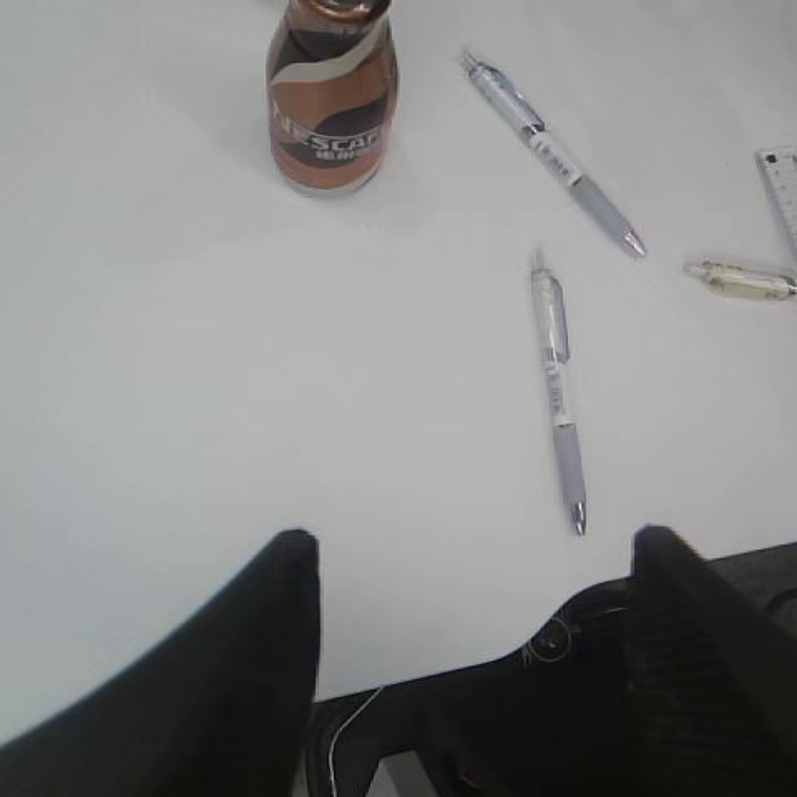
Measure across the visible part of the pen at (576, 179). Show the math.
Physical span ≈ 15.0 cm
Edges: (464, 51), (642, 255)
Span in the image = √((642 - 464)² + (255 - 51)²) = 271 px
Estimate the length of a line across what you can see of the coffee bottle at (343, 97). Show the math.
Physical span ≈ 5.5 cm
Edges: (268, 97), (396, 97)
Span in the image = 396 - 268 = 128 px
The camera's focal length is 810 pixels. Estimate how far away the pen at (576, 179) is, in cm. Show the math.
Distance from the camera = focal length × physical span / span in the image = 810 × 15.0 / 271 = 44.8 cm
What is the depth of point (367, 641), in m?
0.38
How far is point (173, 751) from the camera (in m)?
0.07
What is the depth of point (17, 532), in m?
0.36
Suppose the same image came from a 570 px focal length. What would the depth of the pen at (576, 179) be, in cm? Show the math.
Distance from the camera = focal length × physical span / span in the image = 570 × 15.0 / 271 = 31.5 cm
